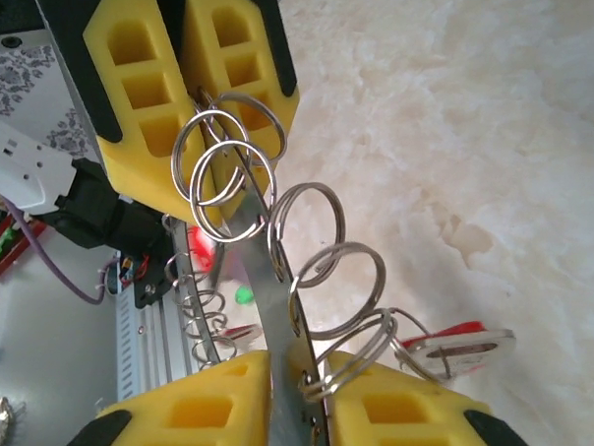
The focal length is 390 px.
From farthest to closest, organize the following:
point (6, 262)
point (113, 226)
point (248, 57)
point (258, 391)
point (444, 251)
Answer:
1. point (6, 262)
2. point (113, 226)
3. point (444, 251)
4. point (248, 57)
5. point (258, 391)

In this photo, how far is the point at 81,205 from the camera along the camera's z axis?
425mm

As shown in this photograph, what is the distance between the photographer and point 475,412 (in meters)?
0.06

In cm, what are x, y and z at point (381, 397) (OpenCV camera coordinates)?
(1.5, 3.2, 7.0)

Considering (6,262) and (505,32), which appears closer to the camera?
(505,32)

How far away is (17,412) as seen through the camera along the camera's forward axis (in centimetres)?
56.4

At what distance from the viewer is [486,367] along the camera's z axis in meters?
0.24

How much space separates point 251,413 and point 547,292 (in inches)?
9.51

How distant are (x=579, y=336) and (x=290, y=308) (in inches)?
8.83

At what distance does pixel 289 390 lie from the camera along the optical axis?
80mm

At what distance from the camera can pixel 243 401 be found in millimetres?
67

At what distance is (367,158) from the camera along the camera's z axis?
1.224ft

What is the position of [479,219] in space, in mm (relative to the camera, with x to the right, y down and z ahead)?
(135, -3, 286)

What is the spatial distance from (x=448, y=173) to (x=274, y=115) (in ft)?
0.78

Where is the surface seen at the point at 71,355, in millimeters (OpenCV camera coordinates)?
(-320, 188, 542)

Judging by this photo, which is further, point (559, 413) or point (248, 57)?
point (559, 413)

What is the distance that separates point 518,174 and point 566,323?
0.11m

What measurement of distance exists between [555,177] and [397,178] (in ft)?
0.39

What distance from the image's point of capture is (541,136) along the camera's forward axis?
0.930ft

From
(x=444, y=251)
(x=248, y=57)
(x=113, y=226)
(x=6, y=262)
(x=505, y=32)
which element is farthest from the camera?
(x=6, y=262)

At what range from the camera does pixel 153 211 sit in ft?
1.73

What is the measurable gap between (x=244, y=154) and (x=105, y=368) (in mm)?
486

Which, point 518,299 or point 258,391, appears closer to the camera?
point 258,391
